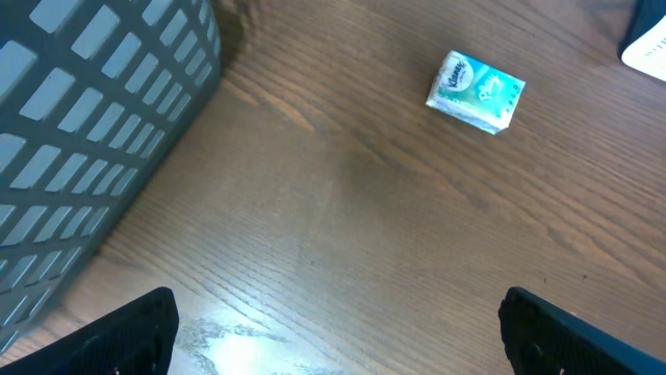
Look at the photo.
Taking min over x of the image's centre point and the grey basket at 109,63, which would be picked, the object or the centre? the object
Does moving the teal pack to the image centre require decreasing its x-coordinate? yes
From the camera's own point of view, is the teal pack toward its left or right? right
